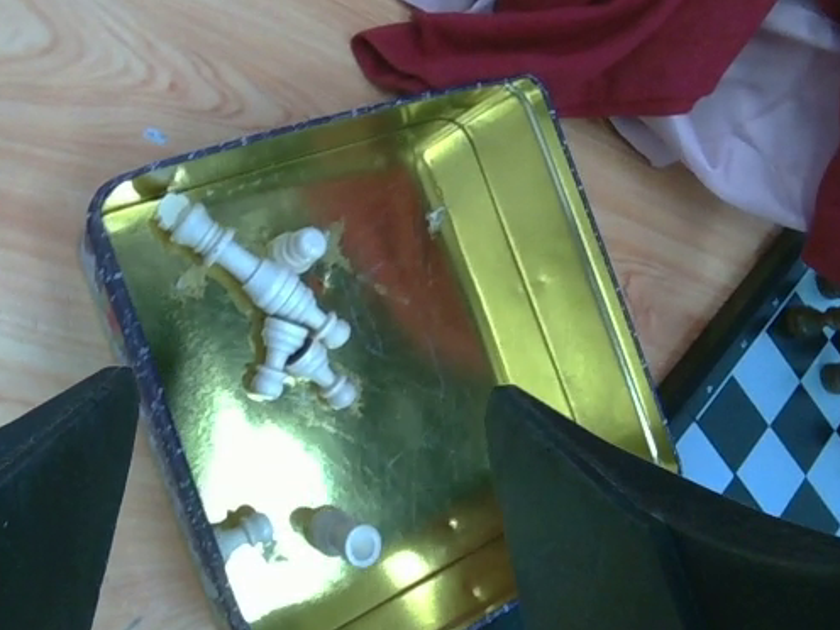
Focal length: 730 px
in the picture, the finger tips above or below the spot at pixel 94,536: Above.
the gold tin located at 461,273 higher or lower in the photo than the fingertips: Higher.
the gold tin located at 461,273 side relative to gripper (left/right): Right.
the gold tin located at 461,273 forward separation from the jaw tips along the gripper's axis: 12.3 cm.
